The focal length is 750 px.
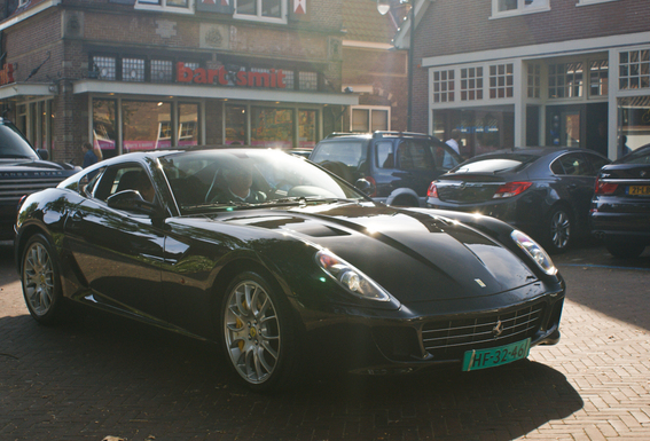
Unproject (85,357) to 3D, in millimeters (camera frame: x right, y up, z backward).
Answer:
(-1651, -948, -5180)

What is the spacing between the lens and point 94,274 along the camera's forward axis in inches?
214

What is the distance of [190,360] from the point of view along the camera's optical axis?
16.6 feet

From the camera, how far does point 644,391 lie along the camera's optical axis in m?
4.30

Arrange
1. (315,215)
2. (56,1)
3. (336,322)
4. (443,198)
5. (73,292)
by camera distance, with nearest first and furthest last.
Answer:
(336,322) < (315,215) < (73,292) < (443,198) < (56,1)

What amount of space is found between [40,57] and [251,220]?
22230mm

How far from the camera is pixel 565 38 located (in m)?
19.1

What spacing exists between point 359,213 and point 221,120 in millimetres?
21099

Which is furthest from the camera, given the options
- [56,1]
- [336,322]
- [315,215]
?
[56,1]

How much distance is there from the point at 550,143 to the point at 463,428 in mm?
18002

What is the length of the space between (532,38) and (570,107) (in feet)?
6.82

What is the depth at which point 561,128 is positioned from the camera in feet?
66.6

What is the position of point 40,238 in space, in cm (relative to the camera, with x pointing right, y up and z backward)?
(-234, -15, -617)

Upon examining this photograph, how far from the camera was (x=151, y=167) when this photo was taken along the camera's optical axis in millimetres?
5277

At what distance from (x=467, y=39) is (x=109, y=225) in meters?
17.6

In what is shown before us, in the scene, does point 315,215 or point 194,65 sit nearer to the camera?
point 315,215

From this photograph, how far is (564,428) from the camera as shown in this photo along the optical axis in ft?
12.2

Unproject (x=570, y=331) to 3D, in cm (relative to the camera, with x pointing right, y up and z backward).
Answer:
(188, -85, -580)

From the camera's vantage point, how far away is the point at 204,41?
82.0 ft

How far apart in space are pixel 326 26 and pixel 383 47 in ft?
16.5

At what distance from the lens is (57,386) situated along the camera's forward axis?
4.51 meters

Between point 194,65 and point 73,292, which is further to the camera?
point 194,65
